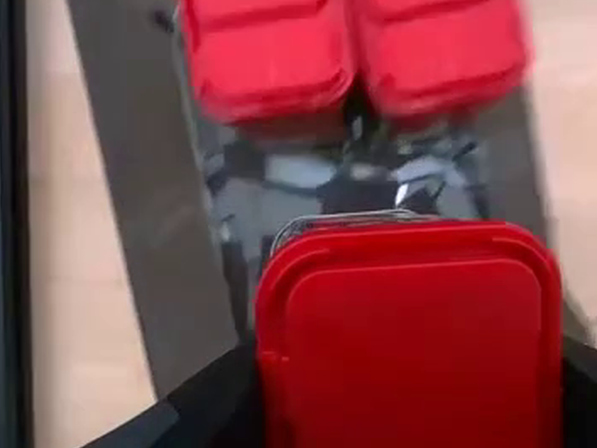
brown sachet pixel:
No brown sachet in view.
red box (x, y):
(406, 372)
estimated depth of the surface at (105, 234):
25.5 centimetres.
